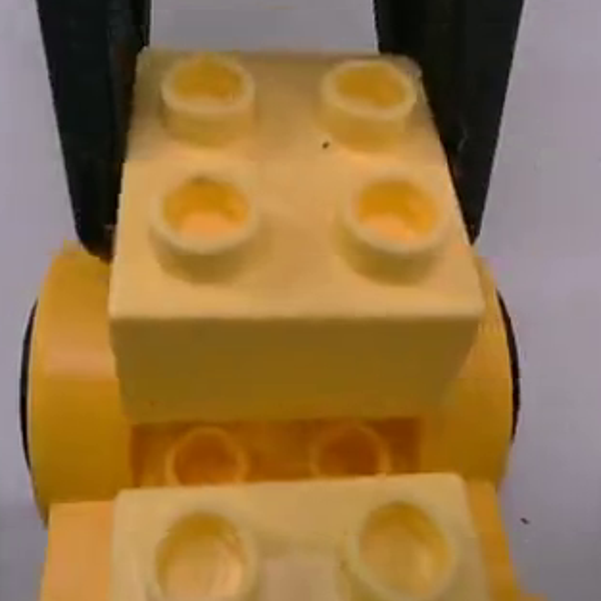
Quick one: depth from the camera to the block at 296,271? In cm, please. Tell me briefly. Maybe 6.6cm.
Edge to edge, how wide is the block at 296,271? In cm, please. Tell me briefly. Best guess: 3.2cm.
